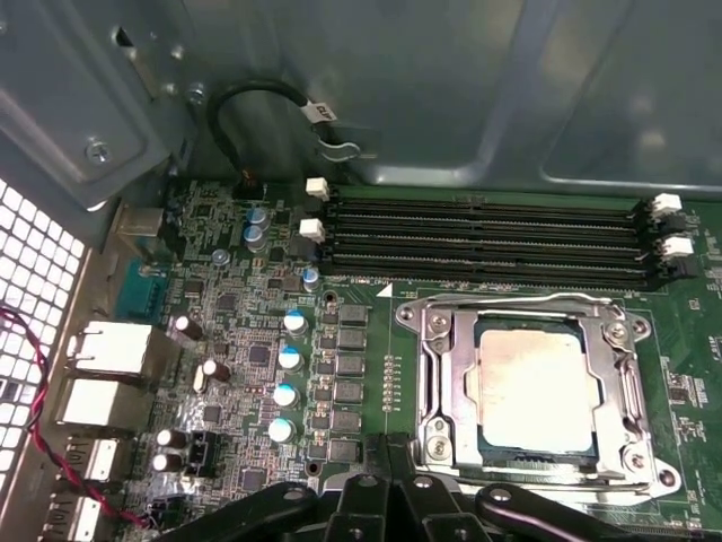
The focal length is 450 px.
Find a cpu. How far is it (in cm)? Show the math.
Location: (536, 390)
Opposite edges: (536, 452), (541, 330)
Size in the image = √((541 - 536)² + (452 - 330)²) = 122 px
Actual size ≈ 4.5 cm
Depth = focal length · actual size / size in the image = 450 · 4.5 / 122 = 16.6 cm
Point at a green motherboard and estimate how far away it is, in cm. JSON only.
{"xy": [248, 328], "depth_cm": 18.5}
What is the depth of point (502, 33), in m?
0.138
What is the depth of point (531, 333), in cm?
17.3
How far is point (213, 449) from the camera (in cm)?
16.3
